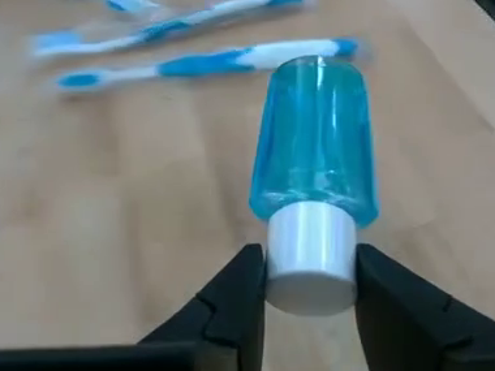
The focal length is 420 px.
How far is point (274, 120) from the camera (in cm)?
12.4
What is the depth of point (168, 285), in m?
0.189
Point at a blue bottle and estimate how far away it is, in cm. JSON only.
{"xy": [314, 188], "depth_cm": 10.5}
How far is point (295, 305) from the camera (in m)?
0.099
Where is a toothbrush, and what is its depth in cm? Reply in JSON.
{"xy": [262, 56], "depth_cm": 24.9}
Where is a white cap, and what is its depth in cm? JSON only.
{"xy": [311, 228], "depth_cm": 9.7}
